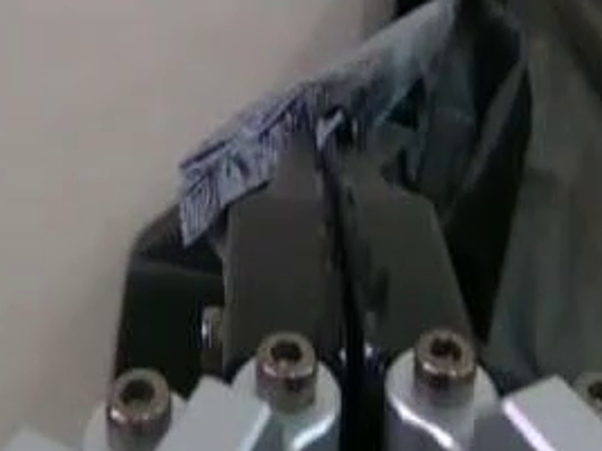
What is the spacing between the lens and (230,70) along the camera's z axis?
1.299 ft

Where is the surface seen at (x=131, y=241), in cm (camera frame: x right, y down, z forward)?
(-9.4, 0.6, 40.4)

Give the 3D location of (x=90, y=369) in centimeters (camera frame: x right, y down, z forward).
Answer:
(-12.0, 6.2, 41.7)

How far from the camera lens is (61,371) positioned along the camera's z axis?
412 millimetres

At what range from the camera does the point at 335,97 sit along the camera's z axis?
153 millimetres

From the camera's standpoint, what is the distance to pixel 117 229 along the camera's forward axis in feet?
1.312

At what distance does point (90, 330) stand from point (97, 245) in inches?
1.54

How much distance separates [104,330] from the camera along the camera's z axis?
0.413 metres

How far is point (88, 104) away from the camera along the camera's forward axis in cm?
37.6

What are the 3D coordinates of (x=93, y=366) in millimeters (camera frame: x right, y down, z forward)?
(-119, 61, 417)

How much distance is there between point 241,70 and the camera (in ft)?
1.305

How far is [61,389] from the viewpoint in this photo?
41.5 cm

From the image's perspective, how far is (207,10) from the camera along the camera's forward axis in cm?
38.3
